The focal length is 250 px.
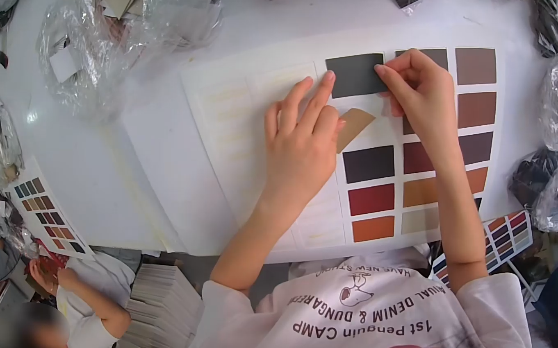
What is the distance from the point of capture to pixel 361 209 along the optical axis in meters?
0.357

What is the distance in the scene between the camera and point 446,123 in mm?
206

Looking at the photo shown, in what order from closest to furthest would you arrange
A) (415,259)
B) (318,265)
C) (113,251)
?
(415,259) → (318,265) → (113,251)

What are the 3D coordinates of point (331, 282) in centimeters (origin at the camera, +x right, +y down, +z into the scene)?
(6.4, 13.5, 28.7)

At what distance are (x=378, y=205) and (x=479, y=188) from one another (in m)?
0.182

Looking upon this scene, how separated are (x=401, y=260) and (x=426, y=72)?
32.9 cm

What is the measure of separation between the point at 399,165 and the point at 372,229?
4.65 inches

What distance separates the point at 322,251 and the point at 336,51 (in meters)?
0.316

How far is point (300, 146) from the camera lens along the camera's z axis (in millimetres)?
248

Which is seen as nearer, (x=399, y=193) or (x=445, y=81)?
(x=445, y=81)

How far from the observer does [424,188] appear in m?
0.324

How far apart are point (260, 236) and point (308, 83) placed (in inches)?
7.55

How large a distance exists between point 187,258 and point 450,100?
6.463 feet

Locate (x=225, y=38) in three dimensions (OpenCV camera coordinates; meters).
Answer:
(-0.066, -0.160, 0.261)

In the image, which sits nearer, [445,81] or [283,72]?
[445,81]

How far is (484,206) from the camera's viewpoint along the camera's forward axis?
32.1 centimetres

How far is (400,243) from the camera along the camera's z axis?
384 millimetres

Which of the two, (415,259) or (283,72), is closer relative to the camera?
(283,72)

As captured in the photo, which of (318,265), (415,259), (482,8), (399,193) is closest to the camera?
(482,8)

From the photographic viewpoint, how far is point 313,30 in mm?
244

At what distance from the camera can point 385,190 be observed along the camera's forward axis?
1.101ft

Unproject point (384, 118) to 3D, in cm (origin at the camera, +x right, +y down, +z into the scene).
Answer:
(12.8, -6.8, 28.4)

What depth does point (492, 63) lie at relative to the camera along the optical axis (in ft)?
0.694
